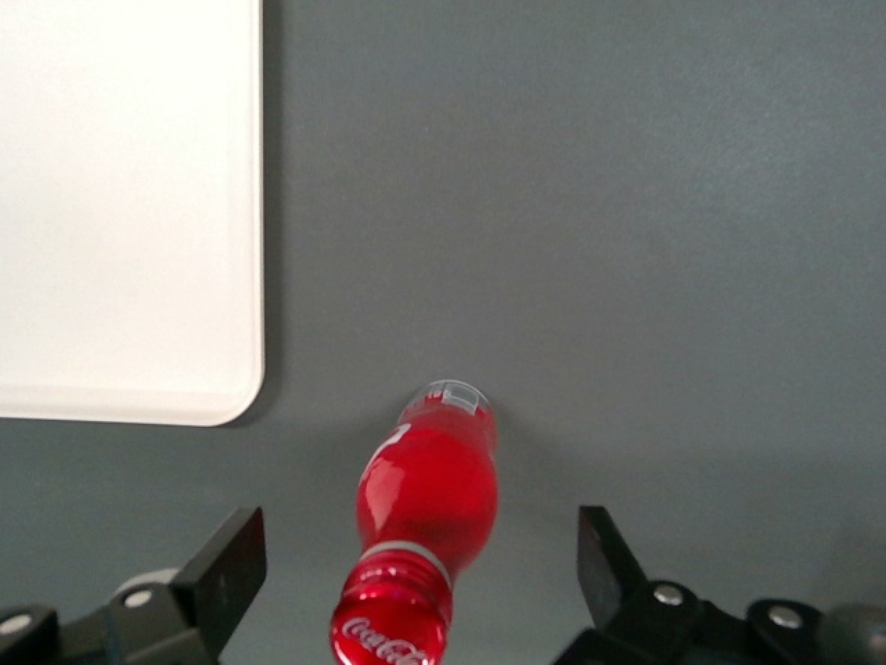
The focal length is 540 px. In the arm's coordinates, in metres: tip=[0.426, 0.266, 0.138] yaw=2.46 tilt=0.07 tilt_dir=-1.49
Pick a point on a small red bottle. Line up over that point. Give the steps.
Small red bottle: at (418, 524)
Going straight down, the gripper lands at: (422, 494)
Error right in the image ≈ -0.001 m
Error up in the image ≈ -0.007 m
Image right, in the arm's axes = (cos(yaw), sin(yaw)) = (cos(2.46), sin(2.46)) = (-0.777, 0.630)
Image up, in the arm's axes = (-sin(yaw), cos(yaw)) = (-0.630, -0.777)
Move = error right * image right + error up * image up = -0.001 * (-0.777, 0.630) + (-0.007) * (-0.630, -0.777) = (0.005, 0.005) m
Target = tip + move = (0.426, 0.266) + (0.005, 0.005) = (0.431, 0.271) m
Length of the move = sqrt(0.005^2 + 0.005^2) = 0.007 m
Lined up before moving (within 0.02 m)? 0.007 < 0.02, so yes
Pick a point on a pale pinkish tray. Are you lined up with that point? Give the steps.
Pale pinkish tray: at (168, 208)
Going straight down, the gripper lands at: (422, 494)
Error right in the image ≈ -0.153 m
Error up in the image ≈ 0.115 m
Image right, in the arm's axes = (cos(yaw), sin(yaw)) = (cos(2.46), sin(2.46)) = (-0.777, 0.630)
Image up, in the arm's axes = (-sin(yaw), cos(yaw)) = (-0.630, -0.777)
Move = error right * image right + error up * image up = -0.153 * (-0.777, 0.630) + 0.115 * (-0.630, -0.777) = (0.046, -0.186) m
Target = tip + move = (0.426, 0.266) + (0.046, -0.186) = (0.472, 0.080) m
Length of the move = sqrt(0.046^2 + (-0.186)^2) = 0.192 m
Lined up (within 0.02 m)? 0.192 >= 0.02, so no
